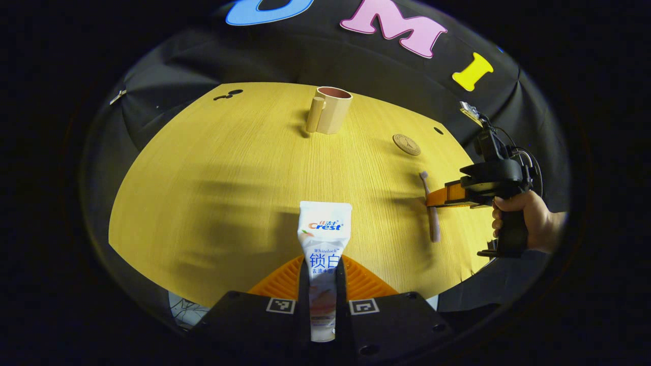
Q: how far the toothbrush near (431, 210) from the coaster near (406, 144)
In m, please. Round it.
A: I'd say 0.21 m.
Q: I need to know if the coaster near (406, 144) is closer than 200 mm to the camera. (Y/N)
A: N
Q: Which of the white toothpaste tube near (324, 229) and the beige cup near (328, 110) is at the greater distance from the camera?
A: It would be the beige cup.
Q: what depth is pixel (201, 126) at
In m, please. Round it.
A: 0.27 m, roughly.
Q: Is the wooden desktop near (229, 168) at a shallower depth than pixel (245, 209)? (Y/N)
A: N
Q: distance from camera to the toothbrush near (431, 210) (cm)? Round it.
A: It's 26 cm away.
